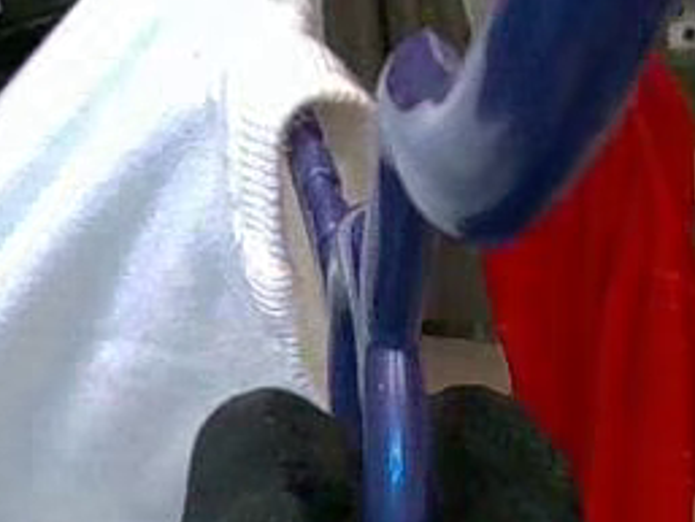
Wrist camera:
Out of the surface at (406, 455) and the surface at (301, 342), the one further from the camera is the surface at (301, 342).
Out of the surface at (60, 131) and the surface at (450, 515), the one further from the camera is the surface at (60, 131).
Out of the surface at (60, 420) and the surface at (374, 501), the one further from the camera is the surface at (60, 420).
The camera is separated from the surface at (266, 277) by 5.5 in.
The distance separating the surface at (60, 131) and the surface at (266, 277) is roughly 2.4 in.
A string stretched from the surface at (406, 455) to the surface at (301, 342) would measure 2.6 in.
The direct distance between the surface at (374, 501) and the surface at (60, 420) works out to 5.1 in.
